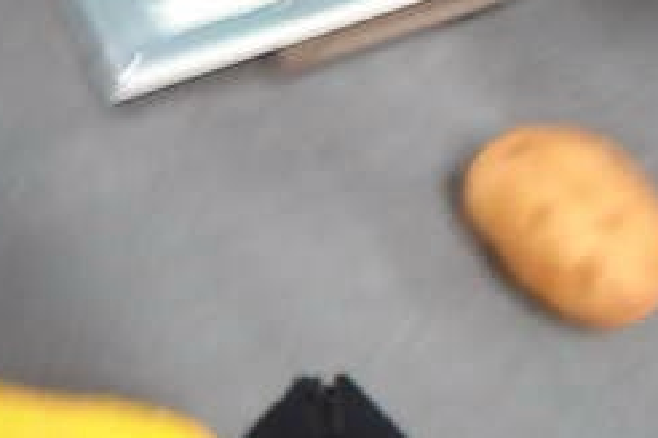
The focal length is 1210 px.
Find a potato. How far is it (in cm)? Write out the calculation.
Position in the image: (560, 204)
Opposite edges: (507, 132), (645, 315)
Size in the image = √((645 − 507)² + (315 − 132)²) = 229 px
Physical size ≈ 9.4 cm
Depth = focal length × physical size ÷ size in the image = 1210 × 9.4 ÷ 229 = 49.7 cm
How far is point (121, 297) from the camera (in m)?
0.477
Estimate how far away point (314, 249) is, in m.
0.495
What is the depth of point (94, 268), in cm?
48.4
